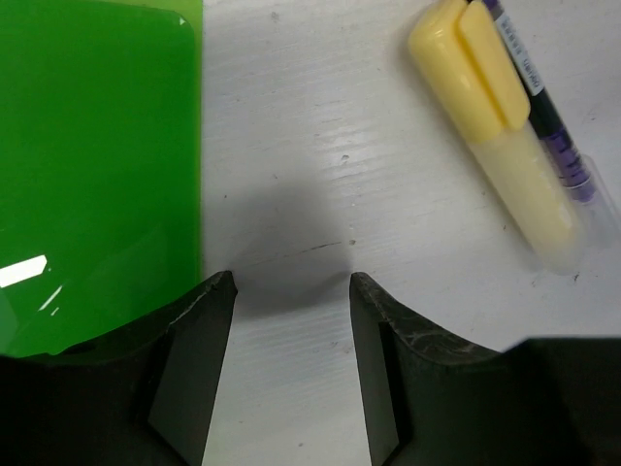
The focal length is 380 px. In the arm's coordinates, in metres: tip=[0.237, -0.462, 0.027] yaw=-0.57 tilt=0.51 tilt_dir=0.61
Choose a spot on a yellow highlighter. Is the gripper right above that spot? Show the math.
Yellow highlighter: at (456, 46)
Where the gripper would land: (286, 271)
Gap right in the picture ≈ 0.049 m
Gap up in the picture ≈ 0.083 m
Picture right, in the arm's axes = (cos(yaw), sin(yaw)) = (cos(-0.57), sin(-0.57)) = (0.842, -0.540)
Picture up, in the arm's axes = (-sin(yaw), cos(yaw)) = (0.540, 0.842)
Move = gap right × picture right + gap up × picture up = 0.049 × (0.842, -0.540) + 0.083 × (0.540, 0.842) = (0.086, 0.043) m
New position = tip + move = (0.237, -0.462) + (0.086, 0.043) = (0.323, -0.419) m
Distance to move = √(0.086² + 0.043²) = 0.096 m
Lined up (within 0.02 m)? 0.096 ≥ 0.02, so no
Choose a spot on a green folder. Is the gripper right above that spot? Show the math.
Green folder: at (100, 77)
Where the gripper would land: (286, 271)
Gap right in the picture ≈ -0.057 m
Gap up in the picture ≈ 0.074 m
Picture right, in the arm's axes = (cos(yaw), sin(yaw)) = (cos(-0.57), sin(-0.57)) = (0.842, -0.540)
Picture up, in the arm's axes = (-sin(yaw), cos(yaw)) = (0.540, 0.842)
Move = gap right × picture right + gap up × picture up = -0.057 × (0.842, -0.540) + 0.074 × (0.540, 0.842) = (-0.008, 0.093) m
New position = tip + move = (0.237, -0.462) + (-0.008, 0.093) = (0.229, -0.369) m
Distance to move = √((-0.008)² + 0.093²) = 0.093 m
Lined up (within 0.02 m)? 0.093 ≥ 0.02, so no
